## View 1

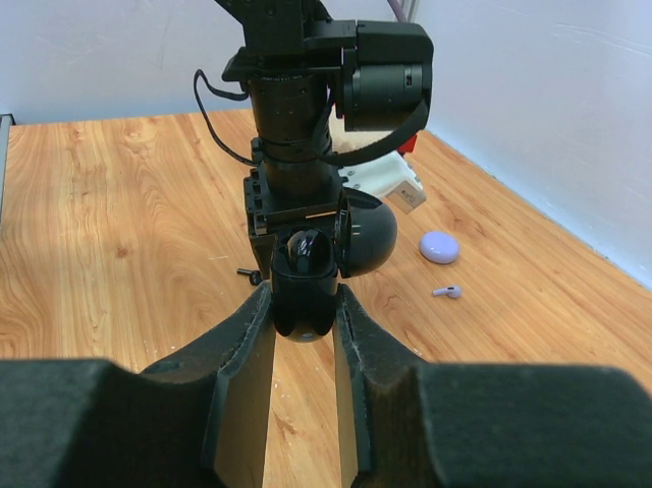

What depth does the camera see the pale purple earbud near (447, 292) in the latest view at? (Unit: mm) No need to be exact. 448 millimetres
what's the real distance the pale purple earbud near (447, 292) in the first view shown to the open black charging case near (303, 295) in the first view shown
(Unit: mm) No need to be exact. 368 millimetres
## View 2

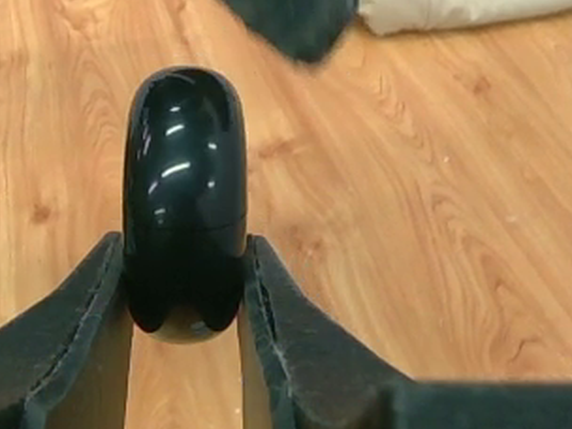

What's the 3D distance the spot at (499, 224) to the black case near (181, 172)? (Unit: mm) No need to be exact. 403 millimetres
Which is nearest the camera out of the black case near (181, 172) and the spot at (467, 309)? the black case near (181, 172)
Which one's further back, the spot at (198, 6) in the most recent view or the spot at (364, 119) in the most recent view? the spot at (198, 6) in the most recent view
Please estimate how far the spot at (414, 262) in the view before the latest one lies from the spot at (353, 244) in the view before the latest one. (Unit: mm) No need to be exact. 390 millimetres
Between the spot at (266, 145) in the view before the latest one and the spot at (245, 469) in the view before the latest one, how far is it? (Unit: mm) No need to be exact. 246 millimetres
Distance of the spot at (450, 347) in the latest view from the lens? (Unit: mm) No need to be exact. 417 millimetres
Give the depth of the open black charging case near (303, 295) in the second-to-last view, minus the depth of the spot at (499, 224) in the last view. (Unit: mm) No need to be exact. -371 millimetres
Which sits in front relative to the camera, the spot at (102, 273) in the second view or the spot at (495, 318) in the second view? the spot at (102, 273) in the second view
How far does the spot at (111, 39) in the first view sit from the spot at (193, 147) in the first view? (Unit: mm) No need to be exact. 214 millimetres
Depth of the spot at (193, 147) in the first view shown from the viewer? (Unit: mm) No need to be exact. 629 millimetres
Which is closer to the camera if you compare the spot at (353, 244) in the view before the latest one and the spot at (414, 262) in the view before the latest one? the spot at (353, 244) in the view before the latest one
